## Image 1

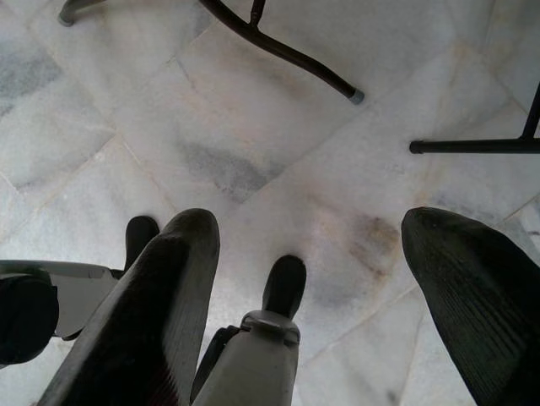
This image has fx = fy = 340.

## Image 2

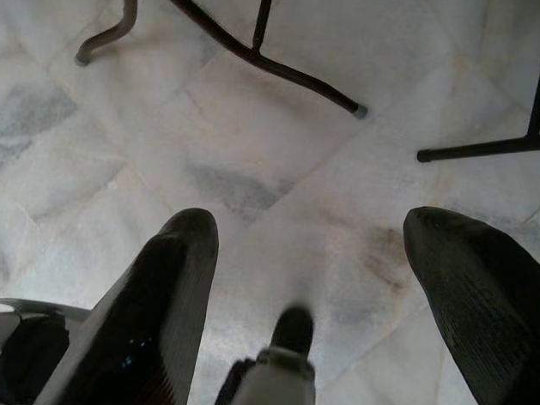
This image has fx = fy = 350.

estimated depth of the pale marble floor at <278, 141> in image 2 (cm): 69.0
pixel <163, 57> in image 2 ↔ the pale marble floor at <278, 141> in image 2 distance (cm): 32.3
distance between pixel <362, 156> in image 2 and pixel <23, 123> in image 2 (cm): 75.3
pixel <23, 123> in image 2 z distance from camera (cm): 78.3
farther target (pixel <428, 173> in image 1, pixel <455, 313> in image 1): pixel <428, 173> in image 1
